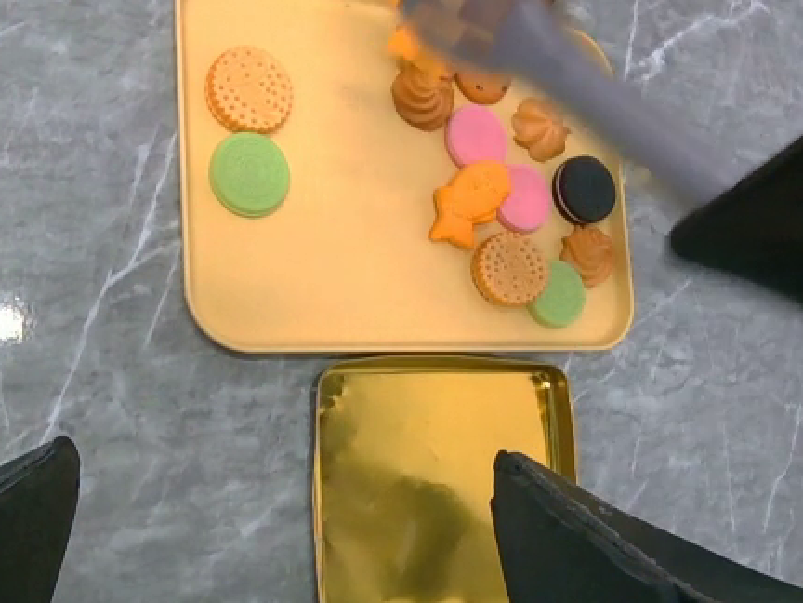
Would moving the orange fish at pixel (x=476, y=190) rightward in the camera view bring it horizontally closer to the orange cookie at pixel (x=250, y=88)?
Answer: No.
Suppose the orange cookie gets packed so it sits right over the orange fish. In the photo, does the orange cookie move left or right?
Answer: Right.
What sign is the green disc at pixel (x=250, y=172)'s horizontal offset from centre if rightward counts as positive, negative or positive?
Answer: Negative.
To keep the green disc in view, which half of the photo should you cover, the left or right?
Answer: Right.
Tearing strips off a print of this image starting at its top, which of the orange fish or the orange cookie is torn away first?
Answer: The orange cookie.
